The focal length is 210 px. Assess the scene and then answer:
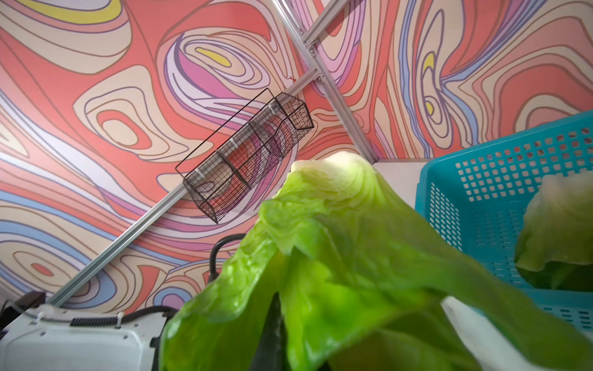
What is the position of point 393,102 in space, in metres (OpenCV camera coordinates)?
(0.310, -0.222, 0.596)

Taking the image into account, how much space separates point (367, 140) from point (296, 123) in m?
0.295

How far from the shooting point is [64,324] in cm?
26.5

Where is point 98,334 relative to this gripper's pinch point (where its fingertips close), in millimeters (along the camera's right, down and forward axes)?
(-246, 133, 176)

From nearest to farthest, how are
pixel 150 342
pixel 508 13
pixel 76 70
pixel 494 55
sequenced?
1. pixel 150 342
2. pixel 508 13
3. pixel 494 55
4. pixel 76 70

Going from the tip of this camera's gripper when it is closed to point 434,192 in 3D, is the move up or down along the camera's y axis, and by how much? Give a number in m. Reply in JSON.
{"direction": "up", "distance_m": 0.037}

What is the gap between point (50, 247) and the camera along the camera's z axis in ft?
1.673

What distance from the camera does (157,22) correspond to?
545 millimetres

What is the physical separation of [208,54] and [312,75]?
0.319 m

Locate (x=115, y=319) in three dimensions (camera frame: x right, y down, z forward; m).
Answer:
(-0.240, 0.176, 0.291)

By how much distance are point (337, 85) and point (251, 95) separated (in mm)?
302

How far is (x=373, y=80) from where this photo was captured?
23.75 inches

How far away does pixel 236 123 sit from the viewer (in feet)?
2.087

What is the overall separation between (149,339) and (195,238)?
358 mm

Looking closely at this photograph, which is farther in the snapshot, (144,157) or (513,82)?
(144,157)

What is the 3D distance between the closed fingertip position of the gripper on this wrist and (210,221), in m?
0.596

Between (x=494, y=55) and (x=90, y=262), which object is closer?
(x=494, y=55)

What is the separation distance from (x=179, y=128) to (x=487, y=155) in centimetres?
69.4

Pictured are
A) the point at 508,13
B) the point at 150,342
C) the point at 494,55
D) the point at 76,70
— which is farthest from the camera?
the point at 76,70

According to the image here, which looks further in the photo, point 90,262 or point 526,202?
point 90,262

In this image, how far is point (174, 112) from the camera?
0.578m

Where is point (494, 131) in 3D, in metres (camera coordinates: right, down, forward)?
(0.451, -0.108, 0.449)

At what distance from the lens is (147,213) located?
553mm

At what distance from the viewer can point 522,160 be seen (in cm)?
33.3

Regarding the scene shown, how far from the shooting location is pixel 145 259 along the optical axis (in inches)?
22.94

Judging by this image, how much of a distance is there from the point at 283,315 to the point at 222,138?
607 mm

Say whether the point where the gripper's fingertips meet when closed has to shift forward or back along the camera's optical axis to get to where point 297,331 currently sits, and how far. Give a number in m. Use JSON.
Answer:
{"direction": "back", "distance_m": 0.025}
